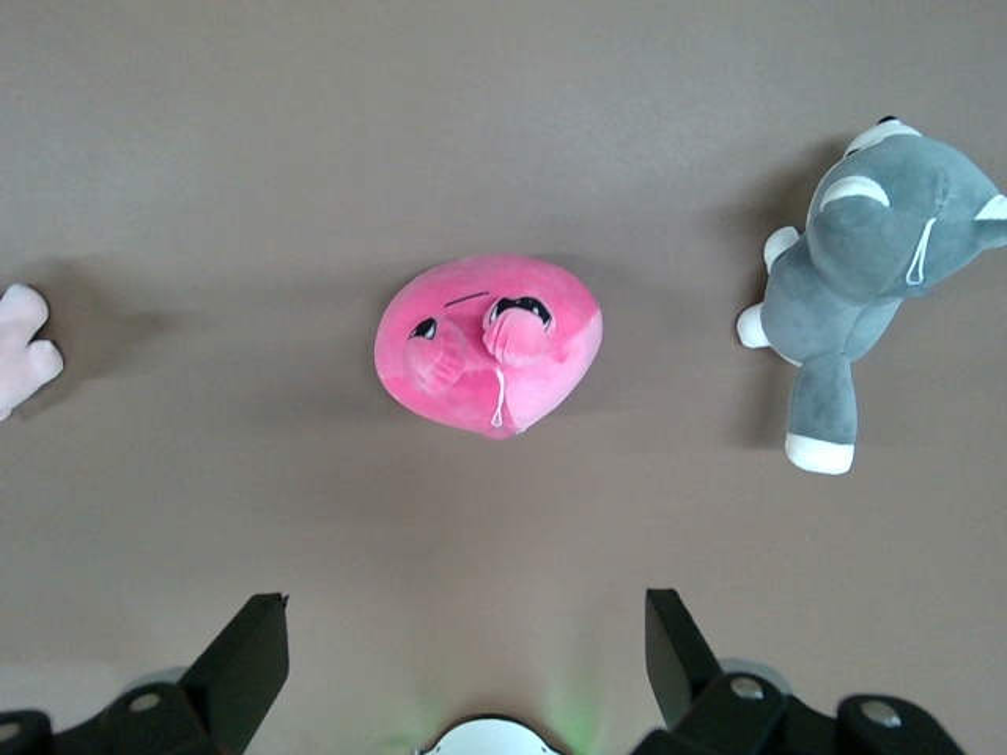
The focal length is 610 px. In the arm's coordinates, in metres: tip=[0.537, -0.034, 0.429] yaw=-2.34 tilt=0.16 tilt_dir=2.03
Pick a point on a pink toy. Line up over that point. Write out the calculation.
Pink toy: at (483, 345)
Where the gripper would land: (508, 368)
Error right in the image ~ -0.020 m
Error up in the image ~ 0.009 m
Image right, in the arm's axes = (cos(yaw), sin(yaw)) = (cos(-2.34), sin(-2.34)) = (-0.696, -0.718)
Image up, in the arm's axes = (-sin(yaw), cos(yaw)) = (0.718, -0.696)
Move = error right * image right + error up * image up = -0.020 * (-0.696, -0.718) + 0.009 * (0.718, -0.696) = (0.020, 0.008) m
Target = tip + move = (0.537, -0.034) + (0.020, 0.008) = (0.557, -0.026) m
Distance to move = sqrt(0.020**2 + 0.008**2) = 0.022 m
Lined up before the move (within 0.02 m)? 0.022 >= 0.02, so no
